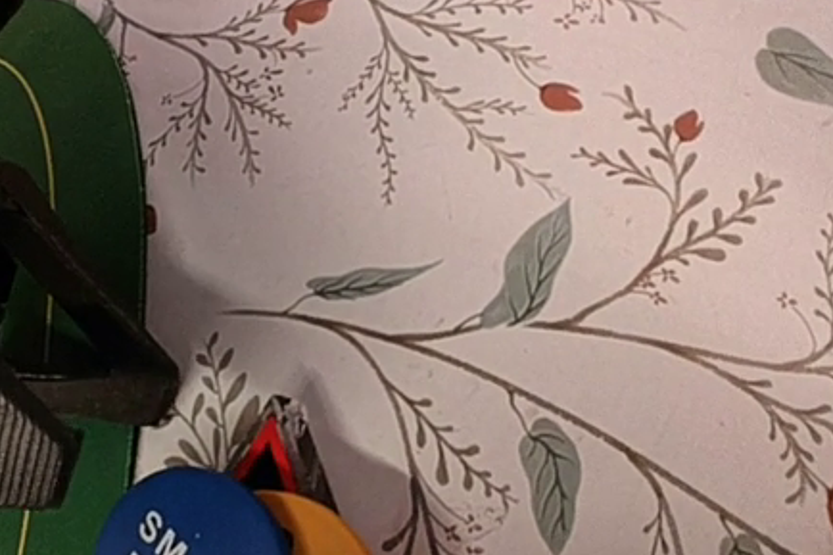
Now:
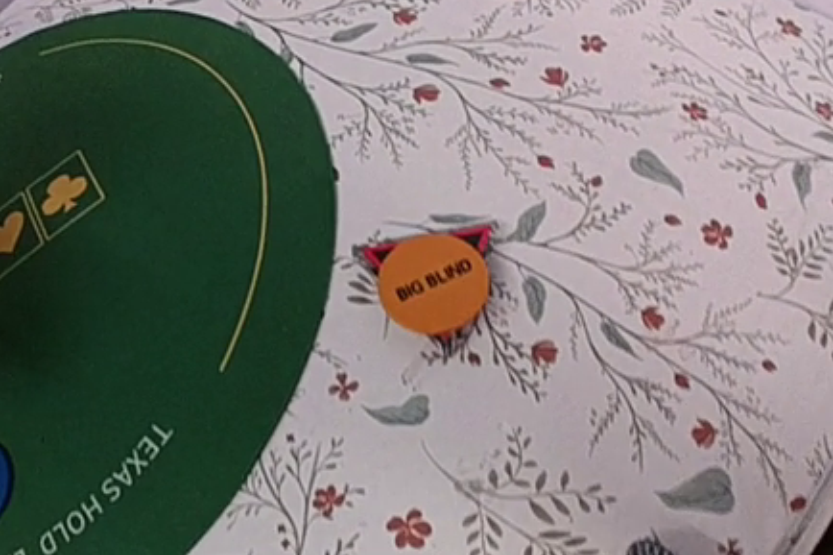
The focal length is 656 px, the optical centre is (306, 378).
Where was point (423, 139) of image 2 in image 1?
[298, 105]
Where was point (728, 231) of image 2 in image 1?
out of view
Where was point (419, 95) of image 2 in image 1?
[294, 17]
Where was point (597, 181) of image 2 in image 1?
[690, 125]
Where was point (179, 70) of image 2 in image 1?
out of view
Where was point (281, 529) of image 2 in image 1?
out of view
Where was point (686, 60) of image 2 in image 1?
out of view
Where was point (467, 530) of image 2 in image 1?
out of view
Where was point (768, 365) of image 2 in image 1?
out of view
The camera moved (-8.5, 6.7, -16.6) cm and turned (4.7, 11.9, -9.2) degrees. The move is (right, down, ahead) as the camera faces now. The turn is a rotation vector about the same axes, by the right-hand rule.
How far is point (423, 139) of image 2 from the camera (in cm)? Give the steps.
Match in image 1: (298, 105)
Lens distortion: too large to triangulate
Depth by eye ≈ 32.2 cm
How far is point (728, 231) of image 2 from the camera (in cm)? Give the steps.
Match in image 1: out of view, so can't triangulate
Depth by eye ≈ 26.2 cm
